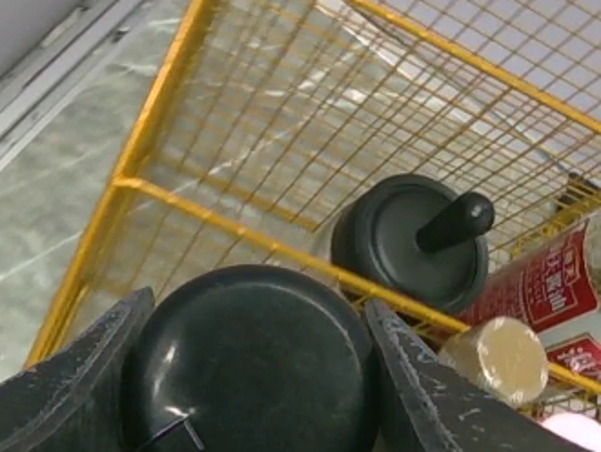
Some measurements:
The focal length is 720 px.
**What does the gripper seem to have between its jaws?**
A round, dark, shiny object

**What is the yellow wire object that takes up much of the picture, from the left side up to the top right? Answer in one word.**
Basket

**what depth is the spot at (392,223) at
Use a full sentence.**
Along the camera's viewing axis, the spot at (392,223) is 0.283 m out.

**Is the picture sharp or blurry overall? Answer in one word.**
Blurry

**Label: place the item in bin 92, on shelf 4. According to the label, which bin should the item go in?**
The item should go in bin 92.

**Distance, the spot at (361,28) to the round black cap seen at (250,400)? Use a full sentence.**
The actual distance between the spot at (361,28) and the round black cap seen at (250,400) is close to 0.440 m.

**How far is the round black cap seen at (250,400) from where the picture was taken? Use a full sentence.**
The depth of the round black cap seen at (250,400) is 0.106 m.

